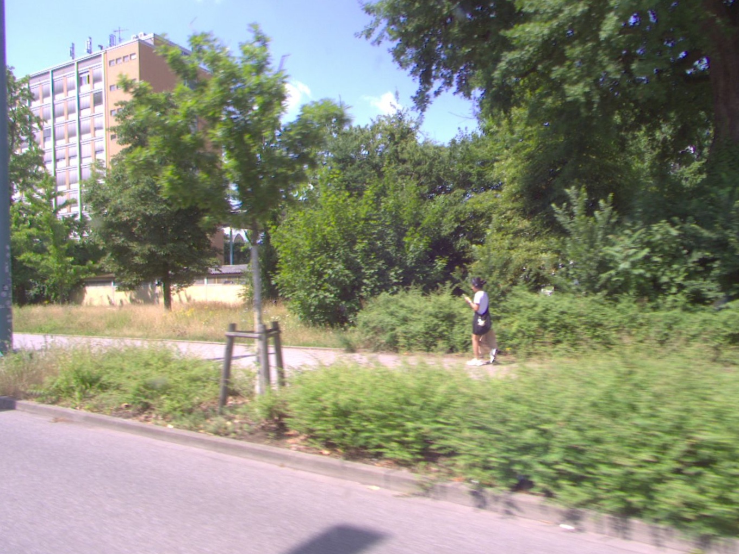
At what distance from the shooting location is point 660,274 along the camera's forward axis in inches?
368

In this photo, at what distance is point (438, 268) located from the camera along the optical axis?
62.4ft

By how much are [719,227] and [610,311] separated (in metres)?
2.92

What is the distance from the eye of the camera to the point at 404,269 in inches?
741

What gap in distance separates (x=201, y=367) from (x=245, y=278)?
3128cm

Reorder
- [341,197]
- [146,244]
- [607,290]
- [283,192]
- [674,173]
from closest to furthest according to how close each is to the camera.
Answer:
1. [283,192]
2. [607,290]
3. [674,173]
4. [341,197]
5. [146,244]

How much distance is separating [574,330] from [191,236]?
2218cm

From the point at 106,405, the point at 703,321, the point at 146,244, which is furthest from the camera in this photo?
the point at 146,244

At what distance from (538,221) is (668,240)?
10702 millimetres

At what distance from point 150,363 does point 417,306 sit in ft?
19.6

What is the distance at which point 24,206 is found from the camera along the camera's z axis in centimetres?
3836

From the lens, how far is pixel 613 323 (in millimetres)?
9194

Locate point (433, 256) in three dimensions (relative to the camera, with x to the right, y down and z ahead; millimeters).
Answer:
(2822, -862, 23336)

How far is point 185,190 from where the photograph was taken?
6.61 meters

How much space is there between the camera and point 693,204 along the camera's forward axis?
33.3 feet

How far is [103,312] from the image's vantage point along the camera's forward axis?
2490 centimetres

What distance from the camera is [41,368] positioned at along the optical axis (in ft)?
30.6

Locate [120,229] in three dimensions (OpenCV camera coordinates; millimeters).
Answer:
(-11713, -2135, 26959)

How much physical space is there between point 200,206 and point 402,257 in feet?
50.3

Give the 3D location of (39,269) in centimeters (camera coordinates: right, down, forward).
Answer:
(-2095, -36, 3671)

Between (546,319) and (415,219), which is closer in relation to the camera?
(546,319)

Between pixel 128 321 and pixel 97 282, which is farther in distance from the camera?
pixel 97 282

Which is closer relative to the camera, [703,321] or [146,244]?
[703,321]
